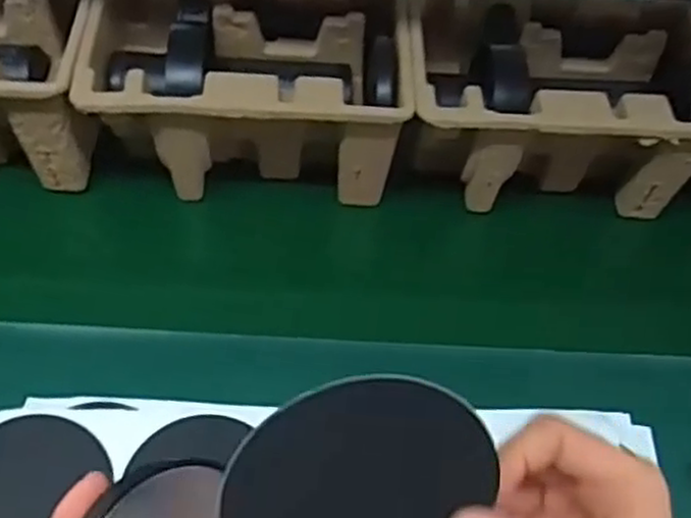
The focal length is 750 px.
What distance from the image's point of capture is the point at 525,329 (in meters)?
0.616

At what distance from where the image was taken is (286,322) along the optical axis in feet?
2.046

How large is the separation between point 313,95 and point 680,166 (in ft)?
0.916

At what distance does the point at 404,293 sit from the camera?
0.615 meters

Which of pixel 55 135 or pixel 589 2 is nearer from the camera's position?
pixel 55 135

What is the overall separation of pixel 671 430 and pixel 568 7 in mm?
326

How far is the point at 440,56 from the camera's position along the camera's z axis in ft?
2.038

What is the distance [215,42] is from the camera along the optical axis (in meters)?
0.575

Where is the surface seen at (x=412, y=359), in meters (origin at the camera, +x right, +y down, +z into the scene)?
(0.049, 0.074, 0.544)

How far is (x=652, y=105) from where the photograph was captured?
53.9cm

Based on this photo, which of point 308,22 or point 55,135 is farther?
point 308,22

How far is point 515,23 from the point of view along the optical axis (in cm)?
58.9

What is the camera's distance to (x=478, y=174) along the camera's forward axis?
1.878 feet

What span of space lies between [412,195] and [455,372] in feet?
0.525

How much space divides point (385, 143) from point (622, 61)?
20.5 cm

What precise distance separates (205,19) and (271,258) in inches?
7.31

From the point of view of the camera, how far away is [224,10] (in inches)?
22.18

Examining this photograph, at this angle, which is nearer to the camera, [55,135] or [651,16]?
[55,135]

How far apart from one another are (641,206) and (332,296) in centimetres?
25.7

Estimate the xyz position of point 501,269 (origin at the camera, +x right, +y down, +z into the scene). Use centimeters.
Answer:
(12.6, 0.9, 60.6)

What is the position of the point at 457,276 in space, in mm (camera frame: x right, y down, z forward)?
(90, 15, 609)
